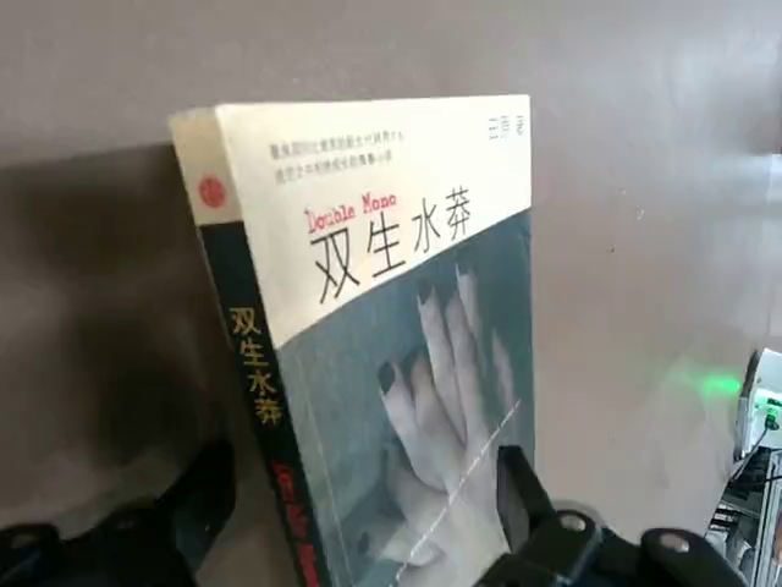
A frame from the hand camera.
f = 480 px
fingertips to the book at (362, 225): 8 centimeters
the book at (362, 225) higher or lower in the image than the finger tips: higher
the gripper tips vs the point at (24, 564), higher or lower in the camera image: higher
